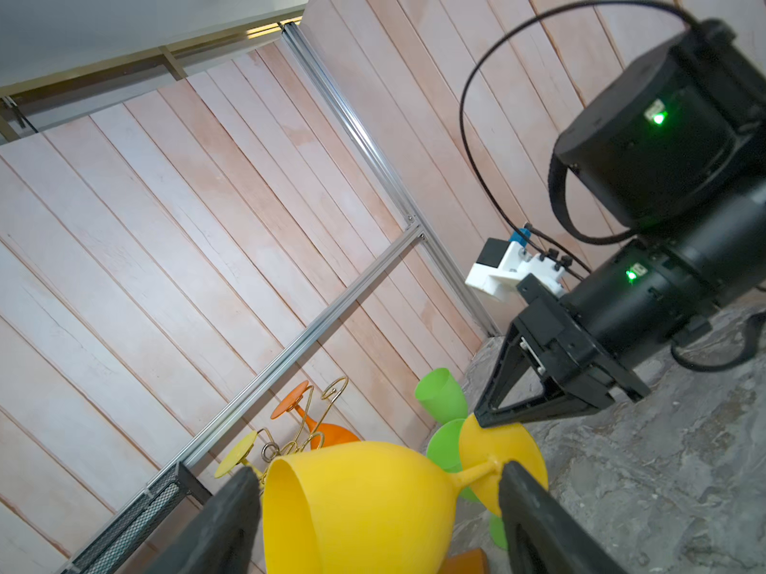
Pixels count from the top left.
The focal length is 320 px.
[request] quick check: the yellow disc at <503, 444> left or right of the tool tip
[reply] Right.
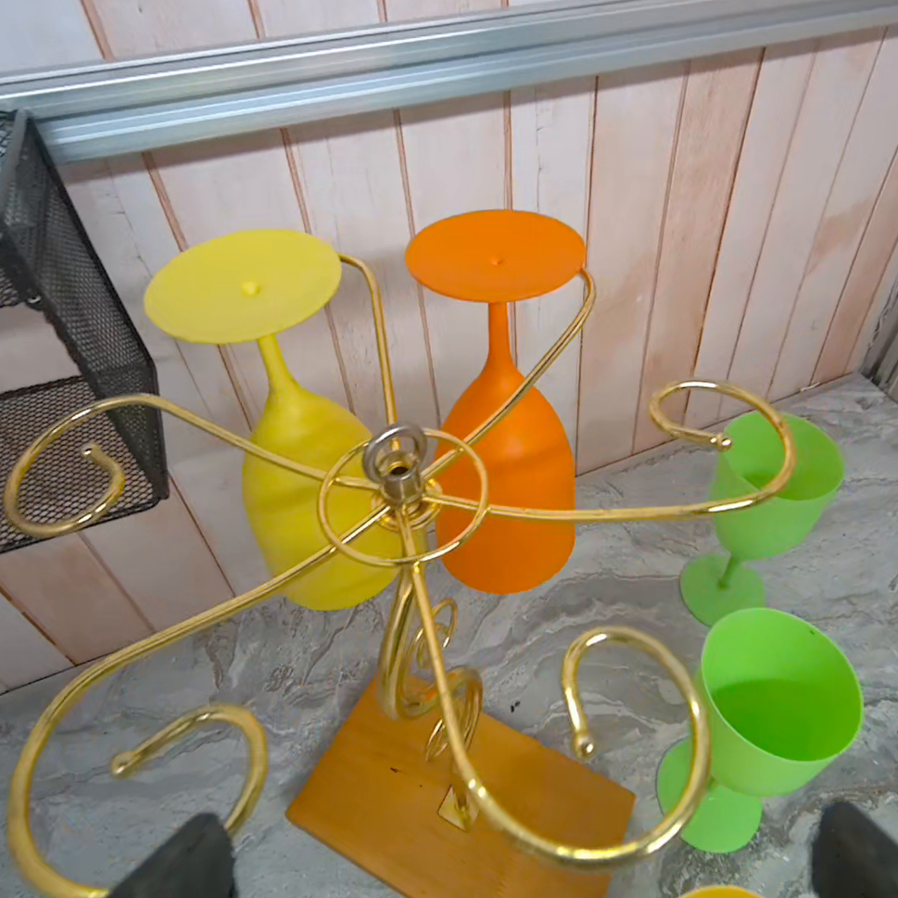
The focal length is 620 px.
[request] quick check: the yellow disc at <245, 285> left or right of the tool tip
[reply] Left.
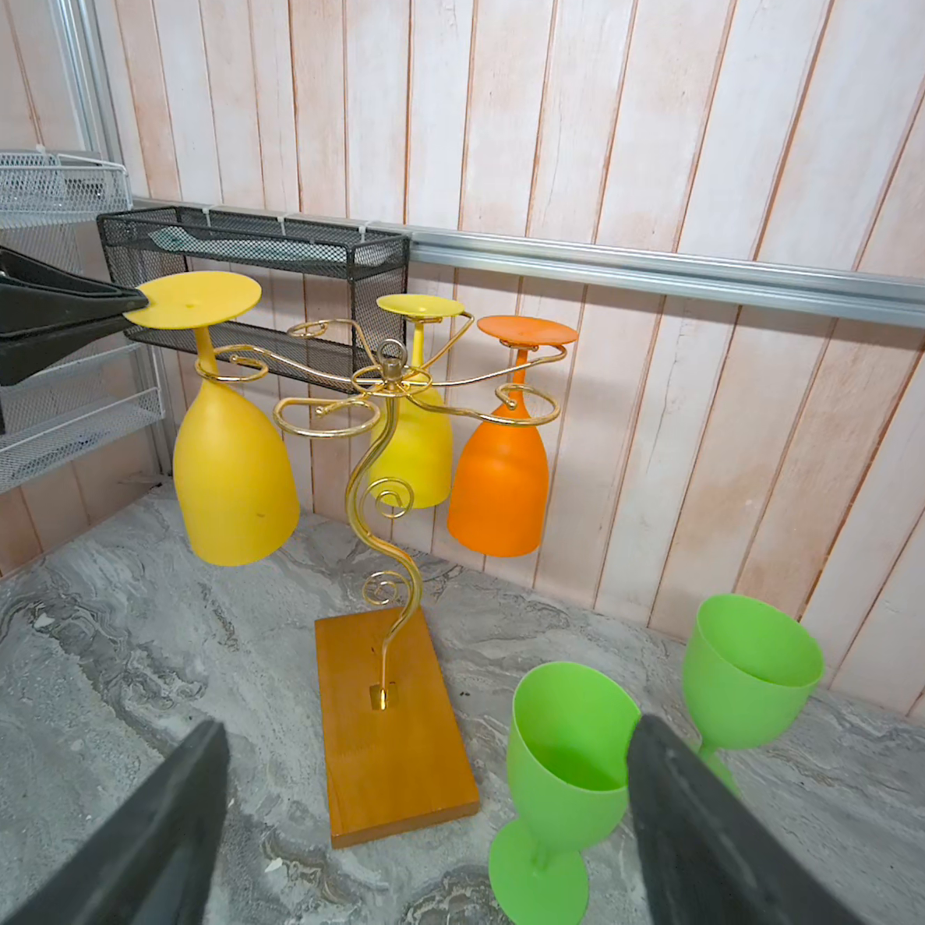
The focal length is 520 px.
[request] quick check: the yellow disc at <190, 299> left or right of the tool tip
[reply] Left.
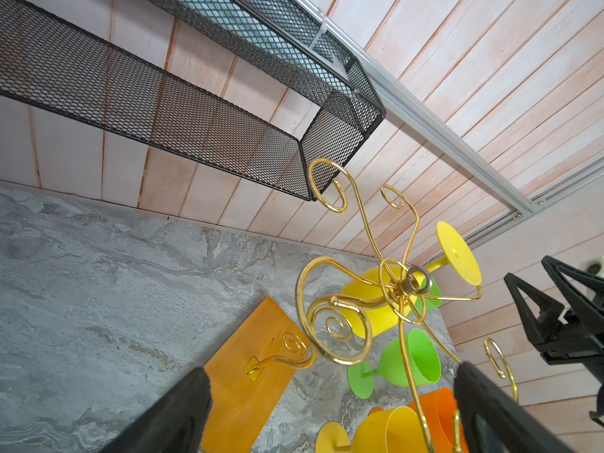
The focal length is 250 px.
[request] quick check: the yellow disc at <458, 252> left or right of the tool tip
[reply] Right.
